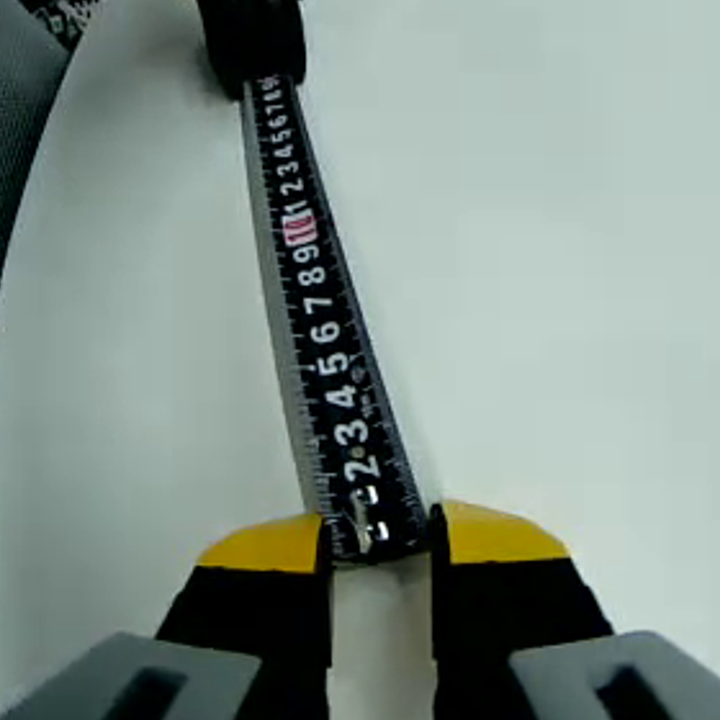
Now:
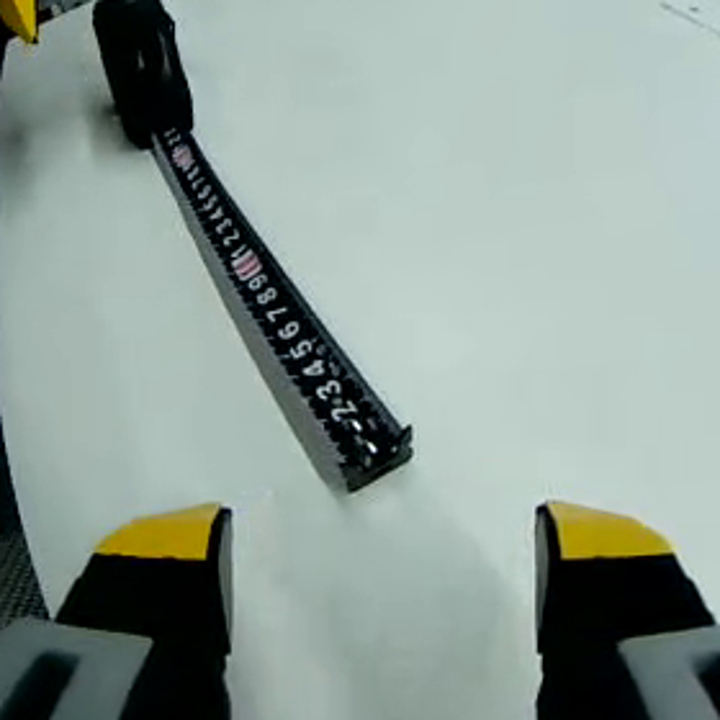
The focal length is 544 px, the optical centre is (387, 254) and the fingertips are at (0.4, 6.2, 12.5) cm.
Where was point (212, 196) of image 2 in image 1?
[291, 156]
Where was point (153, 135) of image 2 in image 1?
[245, 79]
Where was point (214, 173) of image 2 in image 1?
[305, 129]
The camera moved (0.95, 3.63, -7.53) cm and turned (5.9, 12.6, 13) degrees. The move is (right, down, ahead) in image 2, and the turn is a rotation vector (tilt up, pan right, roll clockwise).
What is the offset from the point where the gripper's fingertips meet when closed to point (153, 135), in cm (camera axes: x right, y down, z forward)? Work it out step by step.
Same point in image 1: (245, 79)
Lens distortion: too large to triangulate
Depth by eye ≈ 29.3 cm
Right of the camera ≈ -13.7 cm
Down from the camera ≈ -7.0 cm
Offset = (right, down, depth) - fingertips = (-13.7, -7.0, 29.3) - (0.4, 6.2, 12.5) = (-14.1, -13.2, 16.8) cm
Between the fingers? no
